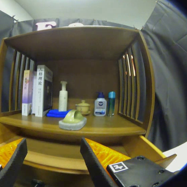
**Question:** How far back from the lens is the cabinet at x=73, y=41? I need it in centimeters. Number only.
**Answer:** 42.2

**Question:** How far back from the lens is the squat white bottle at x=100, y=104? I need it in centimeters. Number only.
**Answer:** 56.2

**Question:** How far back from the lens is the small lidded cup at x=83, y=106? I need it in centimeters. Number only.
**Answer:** 55.3

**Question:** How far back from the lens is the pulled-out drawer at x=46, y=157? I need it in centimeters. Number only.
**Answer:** 26.9

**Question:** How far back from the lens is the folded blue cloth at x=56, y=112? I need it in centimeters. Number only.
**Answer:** 47.6

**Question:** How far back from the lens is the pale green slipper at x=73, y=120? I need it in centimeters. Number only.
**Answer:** 31.4

